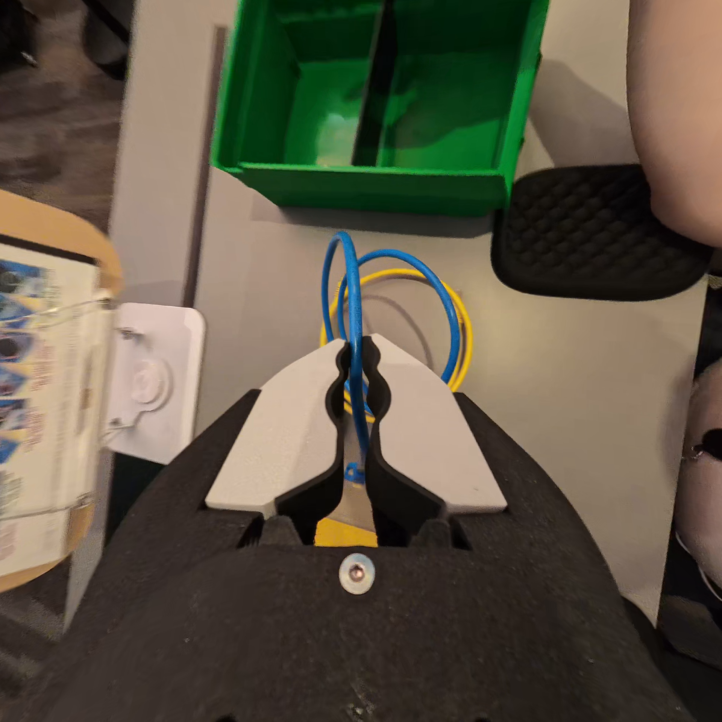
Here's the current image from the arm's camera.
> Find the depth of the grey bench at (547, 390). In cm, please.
around 31.5 cm
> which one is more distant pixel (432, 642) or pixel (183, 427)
pixel (183, 427)
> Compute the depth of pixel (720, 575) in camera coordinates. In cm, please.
around 32.4 cm
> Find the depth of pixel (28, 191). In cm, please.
around 158.2 cm
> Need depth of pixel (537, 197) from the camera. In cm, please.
around 30.4 cm
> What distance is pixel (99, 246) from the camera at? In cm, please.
around 29.3 cm
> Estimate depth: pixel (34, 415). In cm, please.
around 26.6 cm
